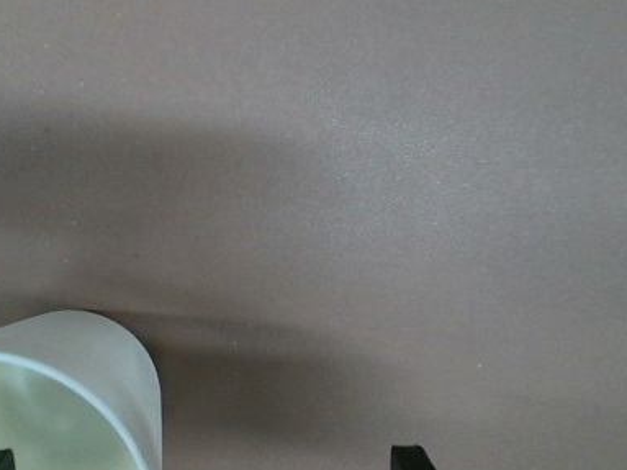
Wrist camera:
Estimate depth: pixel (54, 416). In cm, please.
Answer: Roughly 20 cm.
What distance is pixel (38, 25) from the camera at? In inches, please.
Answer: The camera is 7 in from pixel (38, 25).
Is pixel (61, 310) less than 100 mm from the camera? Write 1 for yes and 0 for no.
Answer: 0
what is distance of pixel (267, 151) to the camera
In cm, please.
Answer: 20 cm or so.
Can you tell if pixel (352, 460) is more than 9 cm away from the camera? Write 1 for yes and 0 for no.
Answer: 1
